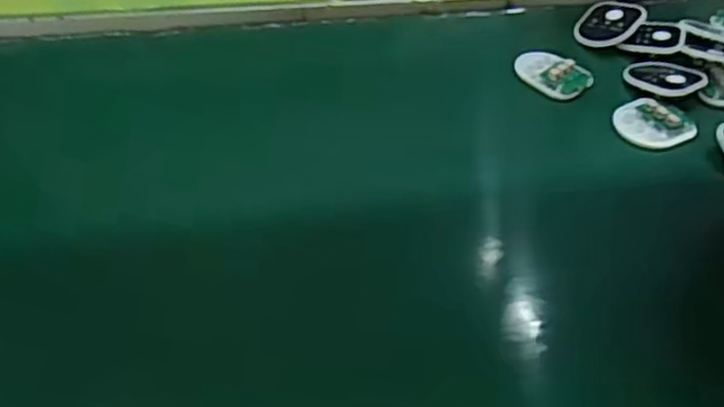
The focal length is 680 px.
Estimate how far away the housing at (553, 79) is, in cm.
53.3
